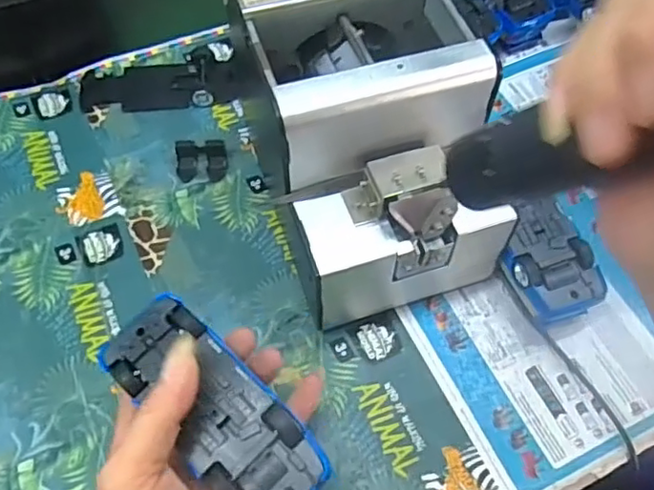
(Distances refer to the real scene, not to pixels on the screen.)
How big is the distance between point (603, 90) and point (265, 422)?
0.702 feet

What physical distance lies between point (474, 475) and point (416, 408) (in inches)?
1.98

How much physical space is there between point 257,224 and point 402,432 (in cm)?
17.7

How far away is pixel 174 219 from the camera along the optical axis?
0.450 m

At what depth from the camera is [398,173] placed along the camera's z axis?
0.336m

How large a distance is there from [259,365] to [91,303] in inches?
5.74

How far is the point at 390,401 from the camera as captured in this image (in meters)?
0.380

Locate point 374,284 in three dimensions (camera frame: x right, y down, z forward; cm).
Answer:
(3.3, 2.7, 41.8)

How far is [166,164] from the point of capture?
18.66 inches

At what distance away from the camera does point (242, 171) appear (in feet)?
1.543

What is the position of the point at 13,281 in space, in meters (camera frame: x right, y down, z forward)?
(-0.210, 0.025, 0.423)

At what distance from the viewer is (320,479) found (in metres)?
0.290

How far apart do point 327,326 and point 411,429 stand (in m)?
0.083

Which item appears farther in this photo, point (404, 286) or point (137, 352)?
point (404, 286)

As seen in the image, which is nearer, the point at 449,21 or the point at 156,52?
the point at 449,21

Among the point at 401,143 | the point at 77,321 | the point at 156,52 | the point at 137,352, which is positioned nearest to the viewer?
the point at 137,352

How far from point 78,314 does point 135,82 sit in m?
0.208

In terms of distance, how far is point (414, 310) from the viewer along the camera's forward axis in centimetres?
41.2

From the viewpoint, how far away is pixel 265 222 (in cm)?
44.7

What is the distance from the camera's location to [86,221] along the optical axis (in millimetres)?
449

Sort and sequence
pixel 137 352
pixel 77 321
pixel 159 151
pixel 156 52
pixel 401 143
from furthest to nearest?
1. pixel 156 52
2. pixel 159 151
3. pixel 77 321
4. pixel 401 143
5. pixel 137 352

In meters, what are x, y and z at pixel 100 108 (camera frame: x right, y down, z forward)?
(-0.181, -0.110, 0.500)
